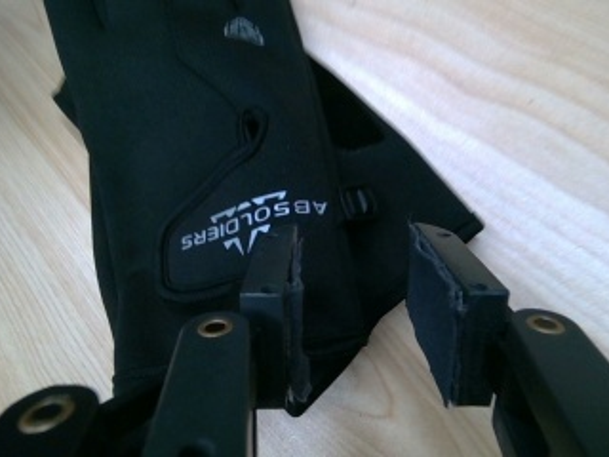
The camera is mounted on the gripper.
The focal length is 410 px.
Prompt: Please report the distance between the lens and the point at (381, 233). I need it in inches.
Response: I'd say 5.5 in.

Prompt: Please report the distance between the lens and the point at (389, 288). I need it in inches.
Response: I'd say 5.2 in.

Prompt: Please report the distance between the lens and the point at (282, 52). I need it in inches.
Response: I'd say 6.1 in.

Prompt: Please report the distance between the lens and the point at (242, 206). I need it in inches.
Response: I'd say 4.3 in.

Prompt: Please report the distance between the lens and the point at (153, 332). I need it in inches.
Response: I'd say 4.3 in.

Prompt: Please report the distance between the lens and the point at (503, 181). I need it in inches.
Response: I'd say 5.9 in.

